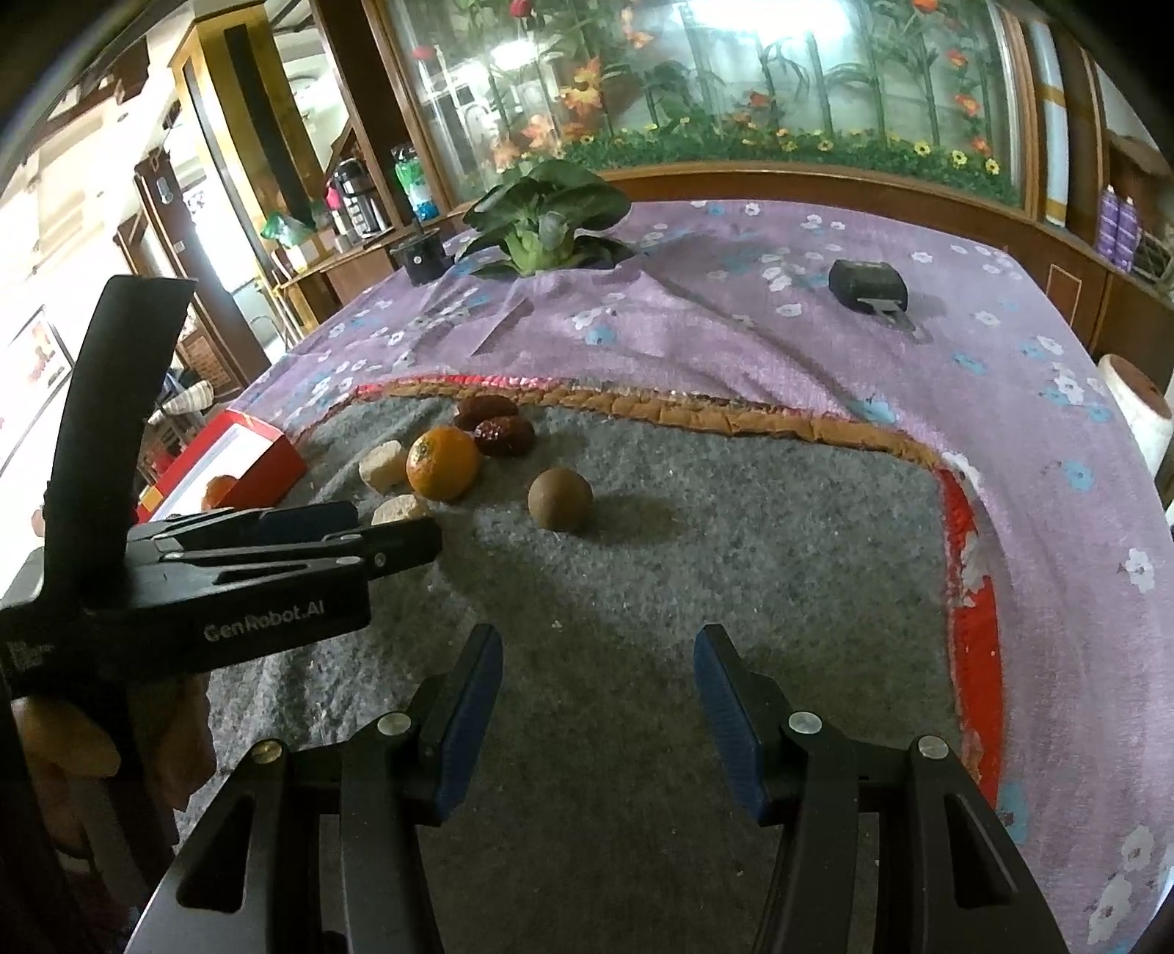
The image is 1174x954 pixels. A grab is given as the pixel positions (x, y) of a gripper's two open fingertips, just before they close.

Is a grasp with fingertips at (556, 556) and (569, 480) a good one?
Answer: Yes

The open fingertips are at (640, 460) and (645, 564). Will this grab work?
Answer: No

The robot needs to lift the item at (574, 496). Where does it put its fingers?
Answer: [[511, 538], [620, 492]]

